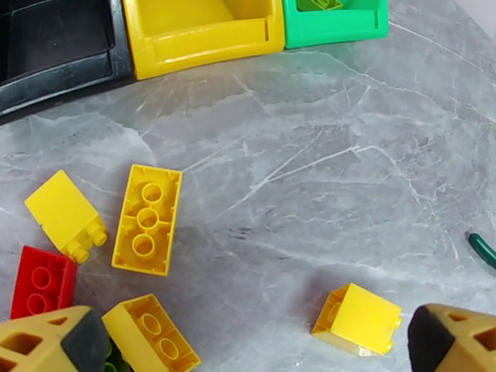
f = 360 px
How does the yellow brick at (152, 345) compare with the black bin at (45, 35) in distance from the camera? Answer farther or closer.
Closer
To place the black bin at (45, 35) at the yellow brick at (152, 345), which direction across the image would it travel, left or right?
Right
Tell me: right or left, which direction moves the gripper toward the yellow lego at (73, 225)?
Left
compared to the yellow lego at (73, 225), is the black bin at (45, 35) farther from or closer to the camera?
Farther
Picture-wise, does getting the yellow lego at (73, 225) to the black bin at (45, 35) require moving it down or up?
Up
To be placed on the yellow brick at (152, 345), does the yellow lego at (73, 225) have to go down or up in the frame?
Down
